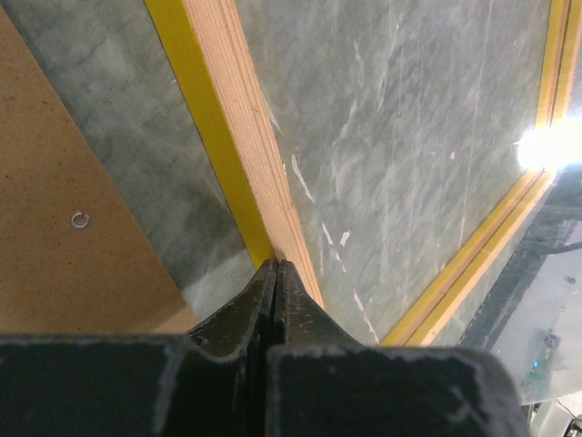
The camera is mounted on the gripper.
Going by depth from the camera, is the point at 429,335 the nearer one relative to the point at 326,285?
No.
Going by depth from the camera, is the point at 84,169 the nearer one relative to the point at 515,76?
Yes.
Going by depth from the camera, is the point at 405,37 the nearer one relative to the point at 243,182?
No.
How much distance separates the camera from the point at 460,178 (centimeters)?
Approximately 28.3 cm.
How far off is the point at 326,285 from the point at 405,37 (centimeters)?
Approximately 13.0 cm.
What is the Euclidean distance between the point at 429,335 and the point at 460,178 (centimeters)?
Approximately 11.4 cm.
